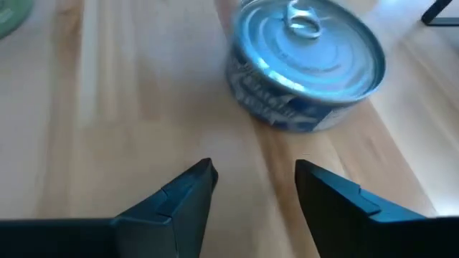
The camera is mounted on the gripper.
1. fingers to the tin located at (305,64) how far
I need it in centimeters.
About 5.7cm straight-line.
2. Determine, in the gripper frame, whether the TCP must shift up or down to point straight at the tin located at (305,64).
Move up.
